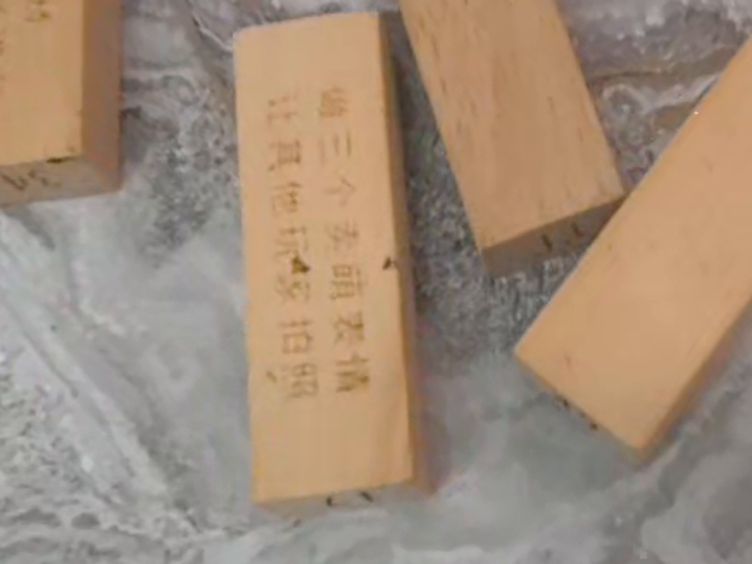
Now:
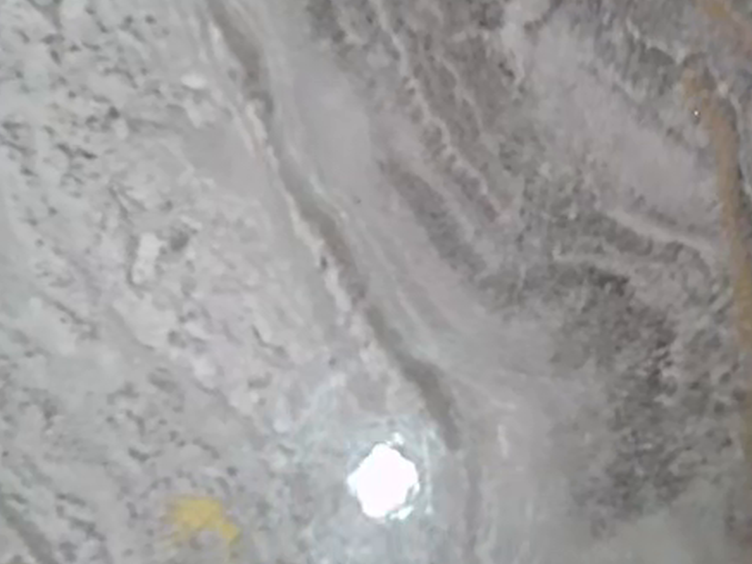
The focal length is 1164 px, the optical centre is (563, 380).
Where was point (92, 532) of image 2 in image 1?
out of view
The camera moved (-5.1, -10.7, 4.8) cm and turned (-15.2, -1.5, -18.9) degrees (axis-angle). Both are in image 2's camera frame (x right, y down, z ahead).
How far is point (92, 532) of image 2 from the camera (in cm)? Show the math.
Same point in image 1: out of view, so can't triangulate
Depth by eye ≈ 14.1 cm
